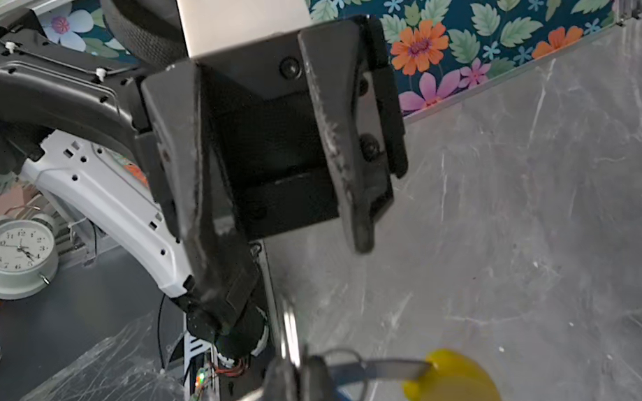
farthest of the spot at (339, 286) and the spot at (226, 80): spot at (339, 286)
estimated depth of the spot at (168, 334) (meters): 0.65
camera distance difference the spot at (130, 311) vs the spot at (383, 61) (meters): 0.52
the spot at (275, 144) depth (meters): 0.17
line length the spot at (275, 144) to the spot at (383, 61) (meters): 0.05
